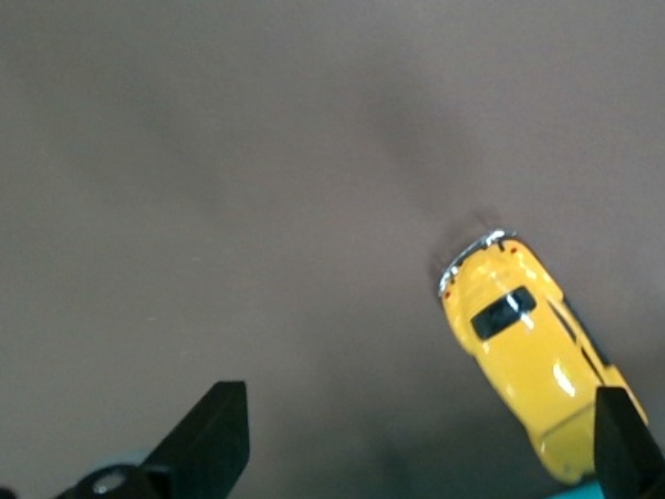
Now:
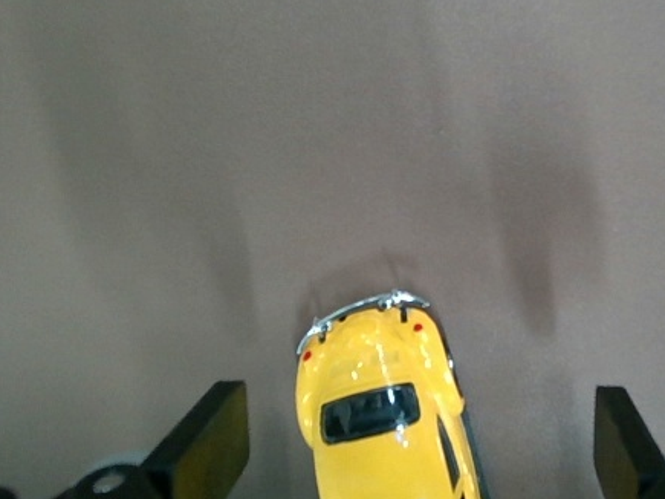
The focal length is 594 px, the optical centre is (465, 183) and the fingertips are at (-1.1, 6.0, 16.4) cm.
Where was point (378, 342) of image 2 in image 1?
[490, 269]
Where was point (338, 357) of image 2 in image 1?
[468, 288]
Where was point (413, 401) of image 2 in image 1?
[528, 297]
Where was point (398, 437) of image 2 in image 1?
[525, 323]
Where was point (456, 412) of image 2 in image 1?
[559, 297]
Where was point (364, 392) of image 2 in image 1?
[493, 303]
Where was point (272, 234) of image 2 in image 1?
[393, 226]
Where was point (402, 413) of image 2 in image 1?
[522, 307]
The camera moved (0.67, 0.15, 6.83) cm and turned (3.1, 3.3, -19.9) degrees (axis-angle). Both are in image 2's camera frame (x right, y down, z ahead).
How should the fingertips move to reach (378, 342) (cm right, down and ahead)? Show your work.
Match in image 1: (490, 269)
Lens distortion: small
Corrected for the turn = (490, 269) rotated by (-3.1, -3.3, 19.9) degrees = (420, 299)
Parallax in y = 299 − 342 = -43 px
Pixels from centre = 299 − 183 = 116 px
Depth = (focal length × move down − pixels from centre × move ahead) ÷ parallax = (594 × 0.15 − 116 × 6.83) ÷ (-43) = (89.1 − 792.28) ÷ (-43) = -703.18 ÷ (-43) = 16.4 cm
Right of the camera = (x − centre x) × depth ÷ focal length = (378 − 465) × 16.4 ÷ 594 = -2.4 cm
Down from the camera = (y − centre y) × depth ÷ focal length = (342 − 183) × 16.4 ÷ 594 = 4.4 cm
From the fingertips = (right, down, depth) − fingertips = (-2.4, 4.4, 16.4) − (-1.1, 6.0, 16.4) = (-1.3, -1.6, 0.0) cm
Would closing now pinch that exact spot? maybe
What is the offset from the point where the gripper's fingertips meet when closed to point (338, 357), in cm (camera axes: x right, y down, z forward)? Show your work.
Match in image 1: (468, 288)
Lens distortion: small
Corrected for the turn = (468, 288) rotated by (-3.1, -3.3, 19.9) degrees = (392, 310)
Parallax in x = 392 − 338 = 54 px
Pixels from centre = 392 − 465 = -73 px
Depth = (focal length × move right − pixels from centre × move ahead) ÷ parallax = (594 × 0.67 − (-73) × 6.83) ÷ 54 = (397.98 − (-498.59)) ÷ 54 = 896.57 ÷ 54 = 16.6 cm
Right of the camera = (x − centre x) × depth ÷ focal length = (338 − 465) × 16.6 ÷ 594 = -3.5 cm
Down from the camera = (y − centre y) × depth ÷ focal length = (357 − 183) × 16.6 ÷ 594 = 4.9 cm
From the fingertips = (right, down, depth) − fingertips = (-3.5, 4.9, 16.6) − (-1.1, 6.0, 16.4) = (-2.4, -1.1, 0.2) cm
Would closing now pinch that exact spot? maybe
